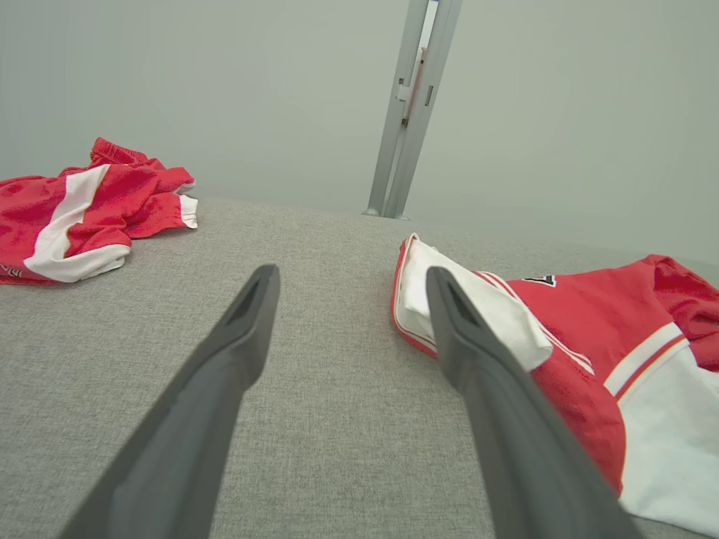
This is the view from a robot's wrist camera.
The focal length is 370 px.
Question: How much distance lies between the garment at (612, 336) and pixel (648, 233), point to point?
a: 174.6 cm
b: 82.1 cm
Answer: b

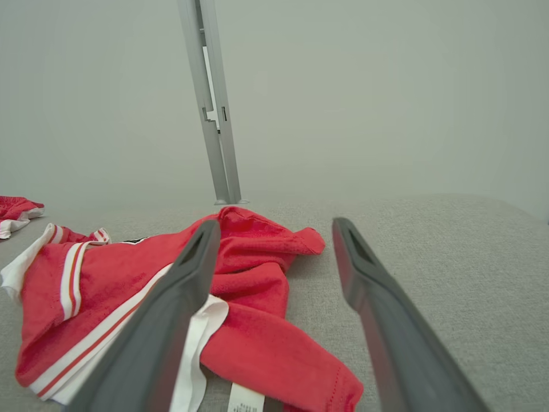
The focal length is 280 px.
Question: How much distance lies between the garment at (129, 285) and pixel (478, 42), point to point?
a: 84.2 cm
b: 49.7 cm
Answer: a

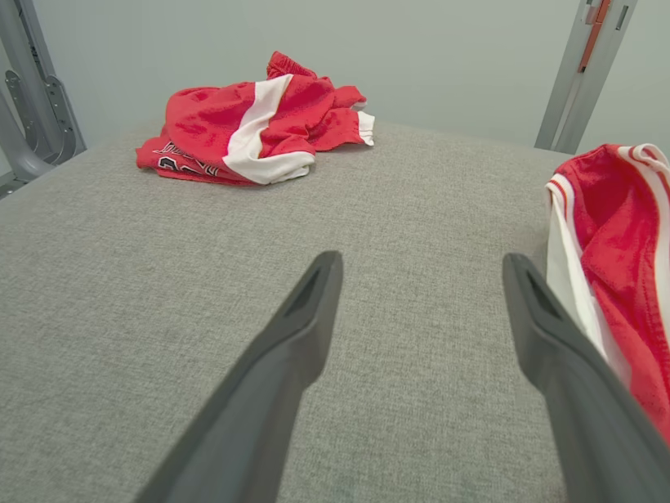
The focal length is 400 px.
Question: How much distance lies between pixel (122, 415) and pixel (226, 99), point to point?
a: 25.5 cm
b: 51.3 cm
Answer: a

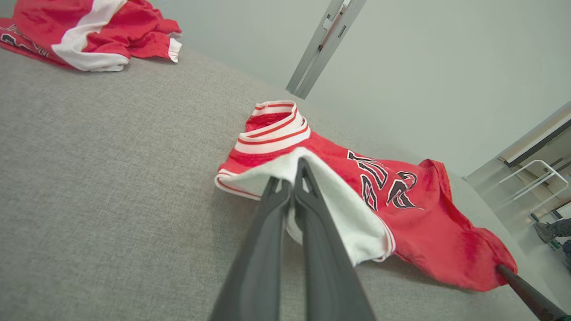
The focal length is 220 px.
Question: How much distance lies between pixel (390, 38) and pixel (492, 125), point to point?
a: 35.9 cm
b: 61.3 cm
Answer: b

